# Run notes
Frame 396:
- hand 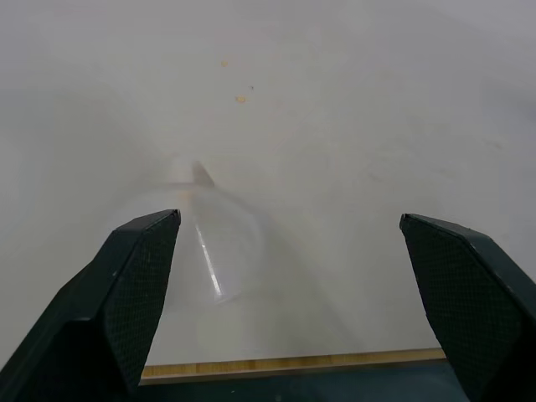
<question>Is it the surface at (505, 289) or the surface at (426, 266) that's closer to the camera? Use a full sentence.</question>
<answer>Comparing how far the surface at (505, 289) and the surface at (426, 266) are from the camera, the nearer is the surface at (505, 289).</answer>
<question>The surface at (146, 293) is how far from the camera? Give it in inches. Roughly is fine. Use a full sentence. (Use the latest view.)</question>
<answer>The surface at (146, 293) lies at roughly 3 inches from the camera.</answer>
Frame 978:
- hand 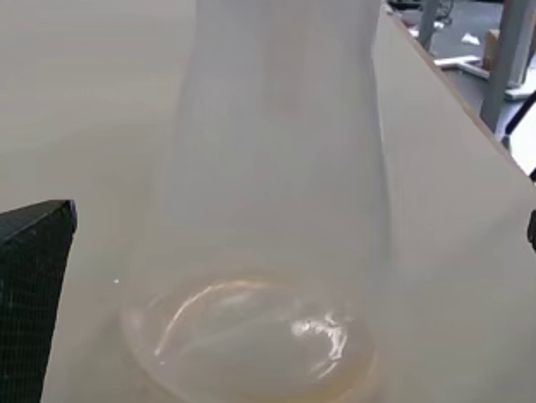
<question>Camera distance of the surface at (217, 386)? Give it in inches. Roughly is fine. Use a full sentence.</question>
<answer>The surface at (217, 386) appears at a camera distance of 7 inches.</answer>
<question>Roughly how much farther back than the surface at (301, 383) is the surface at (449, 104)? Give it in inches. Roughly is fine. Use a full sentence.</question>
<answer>How much farther the surface at (449, 104) is than the surface at (301, 383) from the camera: 11 inches.</answer>
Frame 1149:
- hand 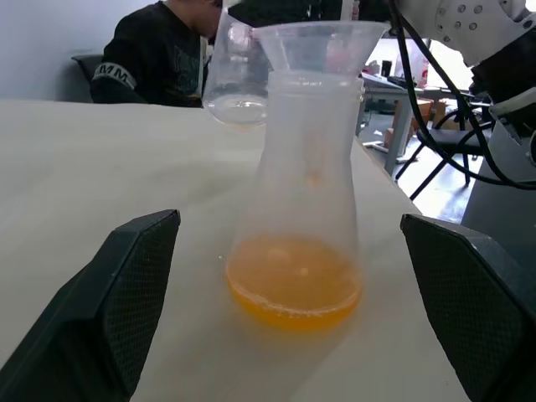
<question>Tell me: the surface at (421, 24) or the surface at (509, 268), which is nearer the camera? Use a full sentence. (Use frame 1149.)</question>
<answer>Comparing the surface at (421, 24) with the surface at (509, 268), the nearer to the camera is the surface at (509, 268).</answer>
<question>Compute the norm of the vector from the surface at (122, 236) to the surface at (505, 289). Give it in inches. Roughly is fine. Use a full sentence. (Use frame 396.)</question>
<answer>Measured point to point, the surface at (122, 236) and the surface at (505, 289) are 3 inches apart.</answer>
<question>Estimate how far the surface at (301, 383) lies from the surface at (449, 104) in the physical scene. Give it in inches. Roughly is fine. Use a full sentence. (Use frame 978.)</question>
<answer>In the real scene, the surface at (449, 104) and the surface at (301, 383) are separated by 12 inches, point to point.</answer>
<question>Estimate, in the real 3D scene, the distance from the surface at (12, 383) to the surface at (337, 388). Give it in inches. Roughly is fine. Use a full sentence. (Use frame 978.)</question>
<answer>The surface at (12, 383) and the surface at (337, 388) are 5 inches apart.</answer>
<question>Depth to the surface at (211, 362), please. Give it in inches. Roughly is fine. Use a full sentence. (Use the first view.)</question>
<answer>The camera depth at the surface at (211, 362) is 5 inches.</answer>
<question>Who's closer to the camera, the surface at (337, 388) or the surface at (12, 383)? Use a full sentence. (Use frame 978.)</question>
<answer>Comparing the surface at (337, 388) and the surface at (12, 383), the smaller distance from the camera belongs to the surface at (12, 383).</answer>
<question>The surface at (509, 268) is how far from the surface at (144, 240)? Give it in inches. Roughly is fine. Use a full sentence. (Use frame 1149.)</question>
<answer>The Euclidean distance from the surface at (144, 240) to the surface at (509, 268) measures 3 inches.</answer>
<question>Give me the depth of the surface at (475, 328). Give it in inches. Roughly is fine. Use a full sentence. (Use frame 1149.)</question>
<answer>The z-distance from the camera to the surface at (475, 328) is 3 inches.</answer>
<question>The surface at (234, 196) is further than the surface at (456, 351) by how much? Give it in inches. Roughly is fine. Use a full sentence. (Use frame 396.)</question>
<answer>Relative to the camera, the surface at (234, 196) is deeper than the surface at (456, 351) by 4 inches.</answer>
